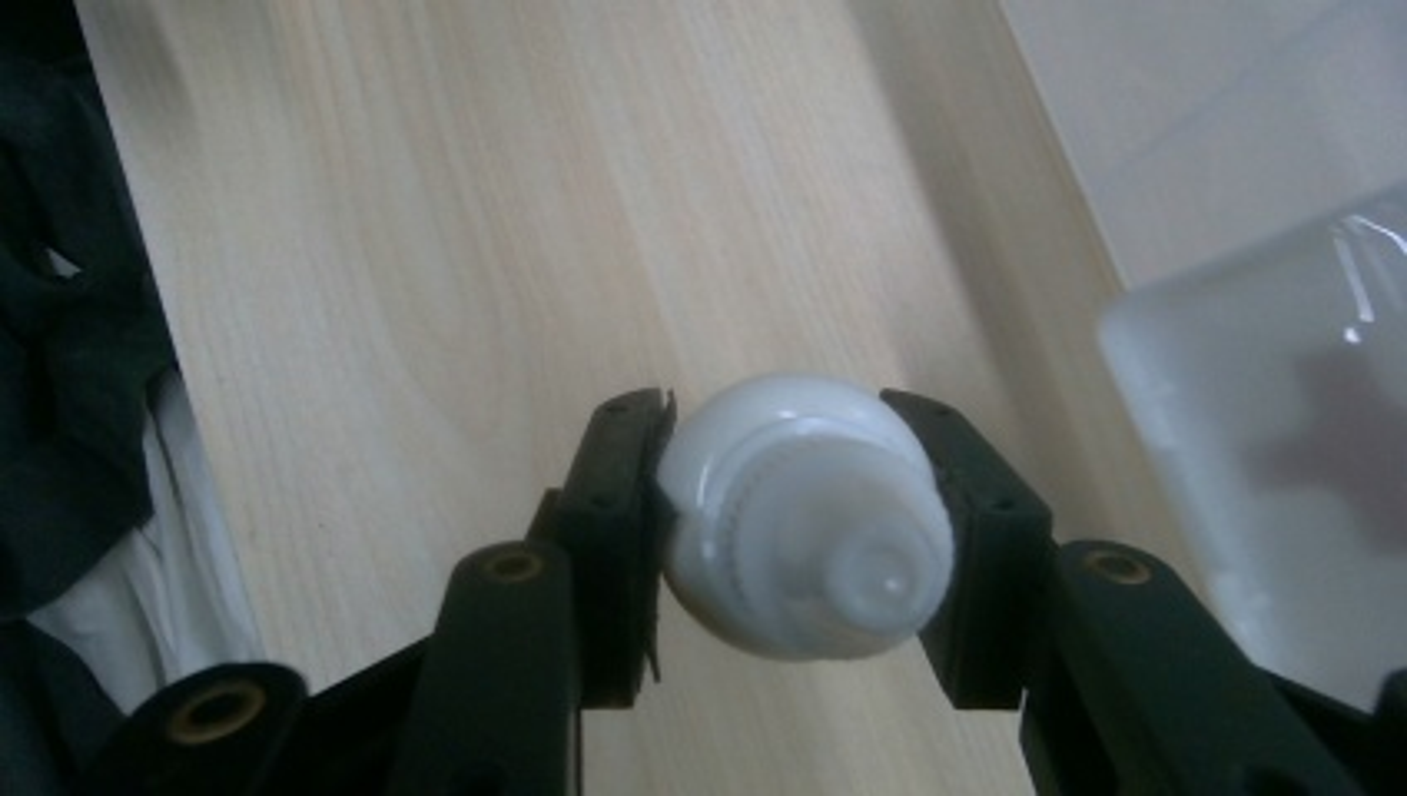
- required jaw opening for the small white rounded plastic bottle: 3.0 cm
- true distance the box located at (1275,482) to the small white rounded plastic bottle located at (804,512): 8.4 cm
- further back: the box or the small white rounded plastic bottle: the box
